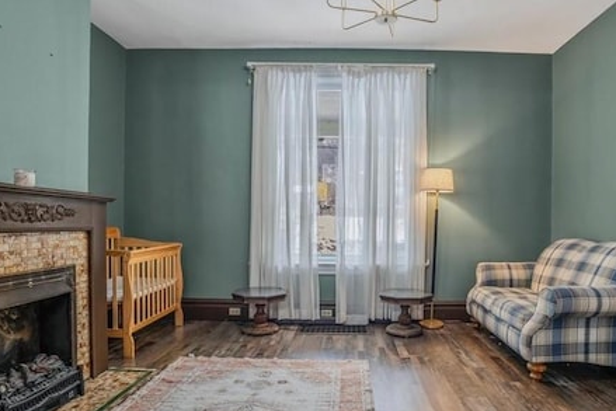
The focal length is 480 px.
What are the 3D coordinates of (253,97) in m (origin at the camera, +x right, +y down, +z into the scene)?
(-0.55, -1.10, 5.04)

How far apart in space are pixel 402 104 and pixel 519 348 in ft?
8.99

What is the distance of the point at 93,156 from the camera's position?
4634 millimetres

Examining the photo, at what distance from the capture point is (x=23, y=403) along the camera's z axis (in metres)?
2.34

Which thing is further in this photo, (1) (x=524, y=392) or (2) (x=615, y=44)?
(2) (x=615, y=44)

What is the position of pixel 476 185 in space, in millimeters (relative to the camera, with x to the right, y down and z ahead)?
(1766, -205, 4851)

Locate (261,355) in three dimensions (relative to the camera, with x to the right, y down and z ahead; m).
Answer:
(-0.35, 1.17, 3.68)

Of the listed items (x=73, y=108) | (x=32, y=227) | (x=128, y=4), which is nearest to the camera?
(x=32, y=227)

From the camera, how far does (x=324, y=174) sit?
5.07 meters

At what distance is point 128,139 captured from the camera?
5.24m

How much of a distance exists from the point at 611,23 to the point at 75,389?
4658 millimetres

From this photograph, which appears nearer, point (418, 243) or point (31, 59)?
point (31, 59)

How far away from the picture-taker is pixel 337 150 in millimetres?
5021

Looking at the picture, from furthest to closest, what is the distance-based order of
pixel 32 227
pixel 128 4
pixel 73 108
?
pixel 128 4 → pixel 73 108 → pixel 32 227

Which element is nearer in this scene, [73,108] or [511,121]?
[73,108]

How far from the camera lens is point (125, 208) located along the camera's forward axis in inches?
205

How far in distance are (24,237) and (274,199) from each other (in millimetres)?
2574

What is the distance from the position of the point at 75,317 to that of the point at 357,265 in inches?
104

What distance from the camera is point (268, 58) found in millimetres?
5076

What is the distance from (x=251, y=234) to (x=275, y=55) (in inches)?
73.8

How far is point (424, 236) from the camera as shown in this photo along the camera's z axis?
4.75m

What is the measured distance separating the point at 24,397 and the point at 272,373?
1.40 metres

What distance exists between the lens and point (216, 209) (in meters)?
5.10
